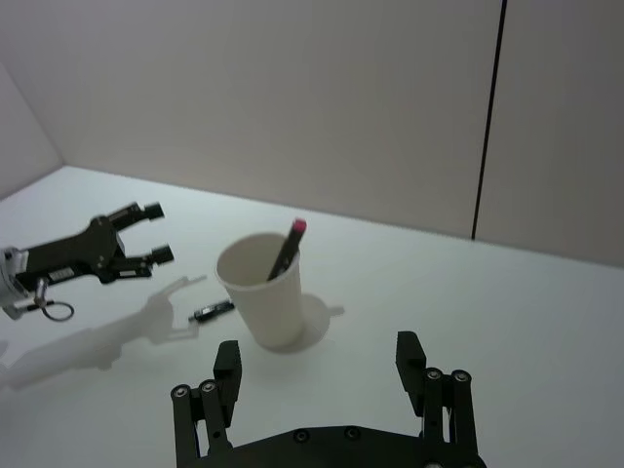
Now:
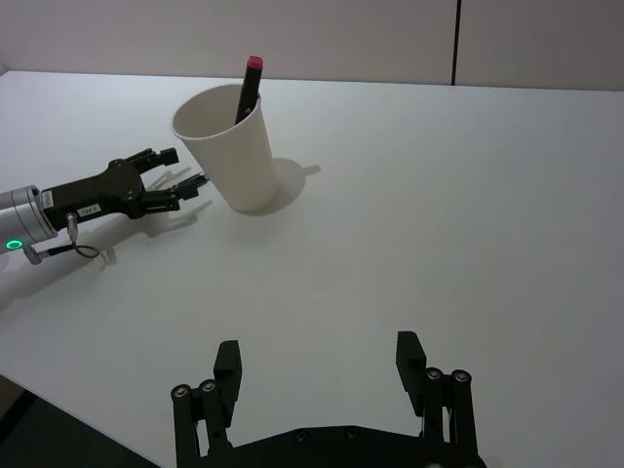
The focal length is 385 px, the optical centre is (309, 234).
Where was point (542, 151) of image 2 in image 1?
[560, 321]
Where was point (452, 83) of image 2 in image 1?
[473, 237]
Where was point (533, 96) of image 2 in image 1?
[549, 261]
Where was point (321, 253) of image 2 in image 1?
[340, 406]
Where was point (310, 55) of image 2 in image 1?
[343, 196]
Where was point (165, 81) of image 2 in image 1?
[206, 197]
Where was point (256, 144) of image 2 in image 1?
[290, 293]
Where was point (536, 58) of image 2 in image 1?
[551, 231]
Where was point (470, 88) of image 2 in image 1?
[489, 245]
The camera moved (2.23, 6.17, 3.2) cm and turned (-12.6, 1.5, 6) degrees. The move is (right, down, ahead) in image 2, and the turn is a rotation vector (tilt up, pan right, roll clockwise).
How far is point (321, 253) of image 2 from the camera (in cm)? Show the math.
Match in image 1: (340, 406)
Lens distortion: small
With the camera's turn undone = (340, 406) rotated by (12.6, -1.5, -6) degrees = (340, 309)
Shift in y = 309 - 253 = 56 px
Pixels from centre = 309 - 234 = 75 px
Depth = (focal length · move down - pixels from centre · move ahead) / shift = (385 · 6.17 - 75 · 3.2) / 56 = (2375.45 - 240) / 56 = 2135.45 / 56 = 38.1 cm
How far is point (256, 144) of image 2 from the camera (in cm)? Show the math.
Match in image 1: (290, 293)
Lens distortion: small
With the camera's turn undone = (290, 293) rotated by (12.6, -1.5, -6) degrees = (282, 210)
Shift in y = 210 - 144 = 66 px
Pixels from centre = 210 - 234 = -24 px
Depth = (focal length · move down - pixels from centre · move ahead) / shift = (385 · 6.17 - (-24) · 3.2) / 66 = (2375.45 - (-76.8)) / 66 = 2452.25 / 66 = 37.2 cm
